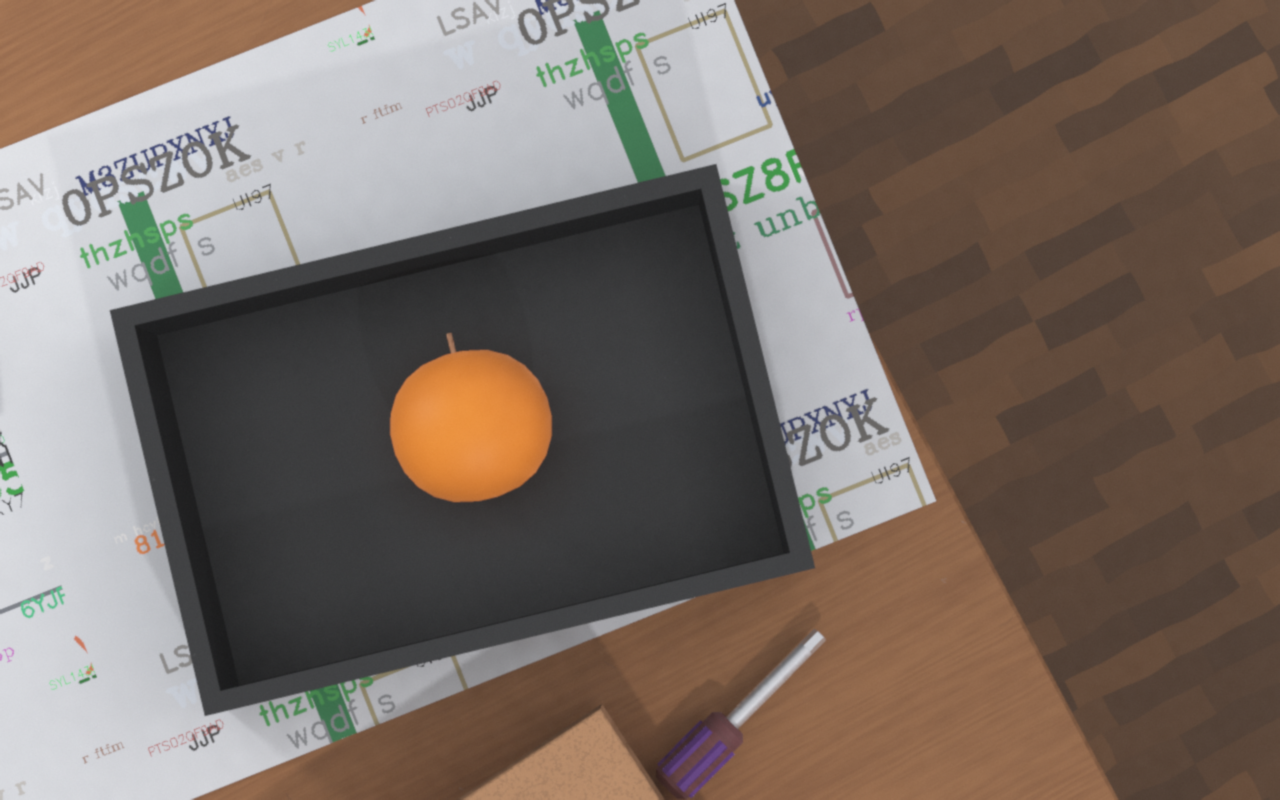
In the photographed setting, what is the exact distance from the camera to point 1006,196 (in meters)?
2.475

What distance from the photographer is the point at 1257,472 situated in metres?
2.464

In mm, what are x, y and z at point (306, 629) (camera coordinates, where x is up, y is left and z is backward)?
(-115, 167, -1598)

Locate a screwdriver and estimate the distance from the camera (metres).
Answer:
(723,730), 1.577 metres

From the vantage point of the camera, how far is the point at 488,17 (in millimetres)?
1616

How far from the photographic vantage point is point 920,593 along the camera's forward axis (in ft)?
5.258

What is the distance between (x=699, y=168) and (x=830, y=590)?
227mm

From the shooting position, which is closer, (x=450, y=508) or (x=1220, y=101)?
(x=450, y=508)

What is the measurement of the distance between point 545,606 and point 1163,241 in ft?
3.313

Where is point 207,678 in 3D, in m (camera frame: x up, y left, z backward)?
(-0.133, 0.206, -1.525)

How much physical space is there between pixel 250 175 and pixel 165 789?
1.020ft

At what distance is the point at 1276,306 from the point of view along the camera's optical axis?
2470 mm

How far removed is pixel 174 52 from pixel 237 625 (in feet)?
0.955

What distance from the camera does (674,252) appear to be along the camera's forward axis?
5.273 feet

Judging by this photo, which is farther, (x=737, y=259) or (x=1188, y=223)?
(x=1188, y=223)

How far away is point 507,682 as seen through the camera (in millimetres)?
1601

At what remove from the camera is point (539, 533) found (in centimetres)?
160.0
